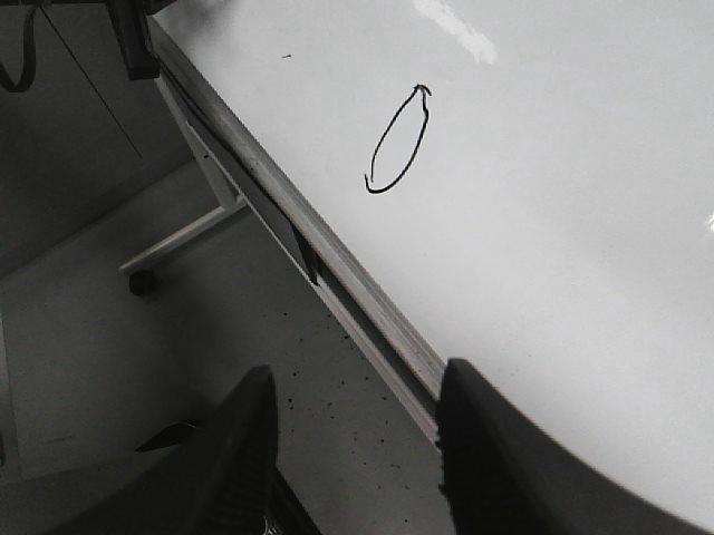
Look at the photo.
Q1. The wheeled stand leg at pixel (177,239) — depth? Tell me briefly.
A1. The depth is 1293 mm.

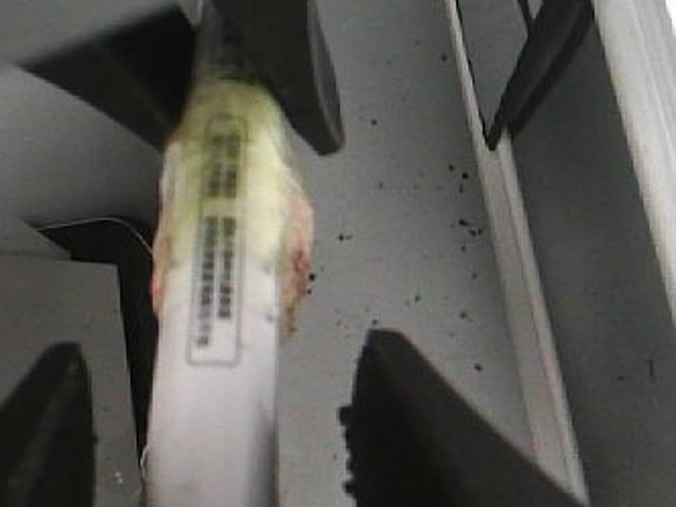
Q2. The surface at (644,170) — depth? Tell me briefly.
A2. The depth is 288 mm.

